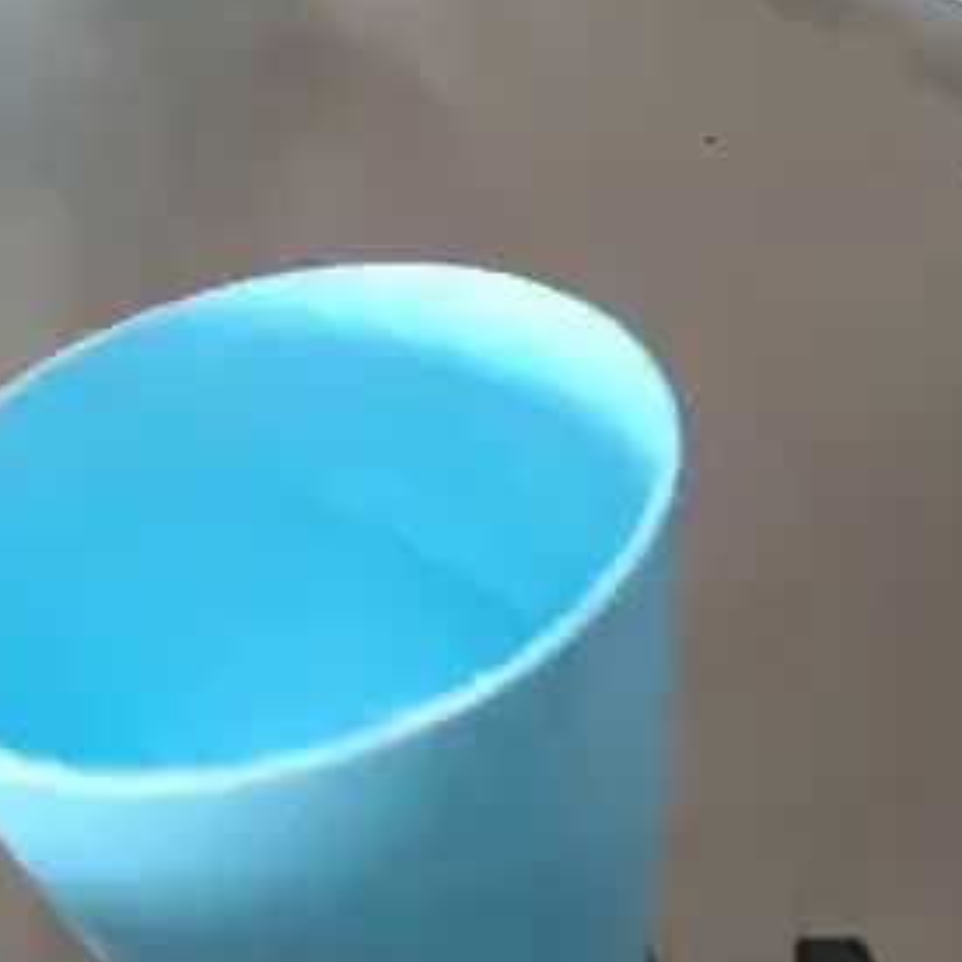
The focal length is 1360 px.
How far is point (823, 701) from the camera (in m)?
0.203
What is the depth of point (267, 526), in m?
0.167
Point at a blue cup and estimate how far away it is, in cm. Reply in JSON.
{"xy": [271, 610], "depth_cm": 17.1}
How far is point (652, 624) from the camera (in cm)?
12.0
